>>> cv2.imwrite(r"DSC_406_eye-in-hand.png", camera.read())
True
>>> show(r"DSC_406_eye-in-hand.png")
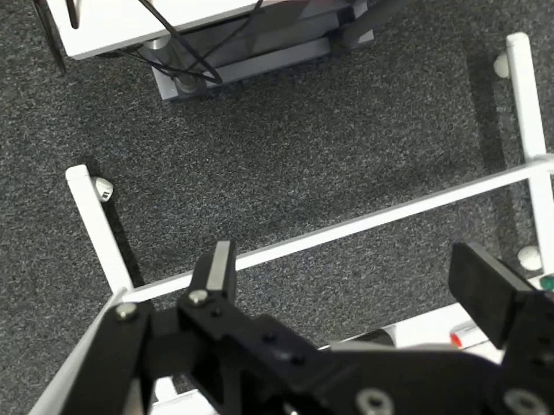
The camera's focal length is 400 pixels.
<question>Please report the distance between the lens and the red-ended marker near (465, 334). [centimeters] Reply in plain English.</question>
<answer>Approximately 48 centimetres.</answer>
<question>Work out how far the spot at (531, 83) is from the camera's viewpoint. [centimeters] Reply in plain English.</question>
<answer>About 115 centimetres from the camera.</answer>
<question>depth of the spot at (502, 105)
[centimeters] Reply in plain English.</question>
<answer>127 centimetres, roughly.</answer>
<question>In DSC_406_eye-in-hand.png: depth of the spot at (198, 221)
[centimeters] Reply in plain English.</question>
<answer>Roughly 121 centimetres from the viewpoint.</answer>
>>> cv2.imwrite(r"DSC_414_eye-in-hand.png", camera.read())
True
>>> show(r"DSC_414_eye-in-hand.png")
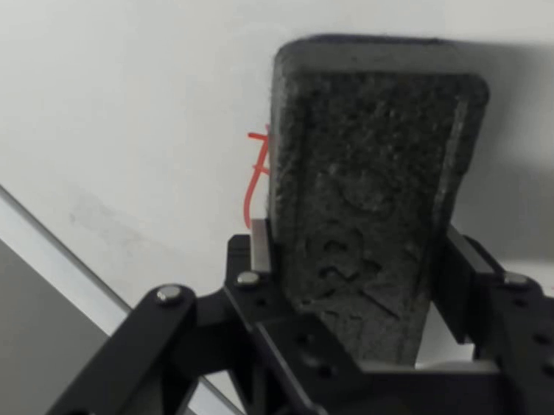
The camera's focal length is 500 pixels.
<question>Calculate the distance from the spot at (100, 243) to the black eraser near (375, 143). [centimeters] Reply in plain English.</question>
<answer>The distance is about 14 centimetres.</answer>
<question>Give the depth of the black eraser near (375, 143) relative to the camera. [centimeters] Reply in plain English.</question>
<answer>13 centimetres or so.</answer>
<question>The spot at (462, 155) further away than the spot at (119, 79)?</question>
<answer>no</answer>
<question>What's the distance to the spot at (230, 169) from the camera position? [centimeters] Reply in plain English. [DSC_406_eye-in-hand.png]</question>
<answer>It's about 120 centimetres away.</answer>
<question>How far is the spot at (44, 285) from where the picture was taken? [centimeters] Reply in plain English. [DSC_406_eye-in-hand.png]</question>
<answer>119 centimetres, roughly.</answer>
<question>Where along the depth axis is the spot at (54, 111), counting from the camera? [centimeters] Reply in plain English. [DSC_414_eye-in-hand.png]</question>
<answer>I'd estimate 18 centimetres.</answer>
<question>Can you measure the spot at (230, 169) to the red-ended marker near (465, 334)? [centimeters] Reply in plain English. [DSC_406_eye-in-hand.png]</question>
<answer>Straight line: 85 centimetres.</answer>
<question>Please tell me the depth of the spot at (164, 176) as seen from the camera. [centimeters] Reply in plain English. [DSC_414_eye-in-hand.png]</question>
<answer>Looks like 19 centimetres.</answer>
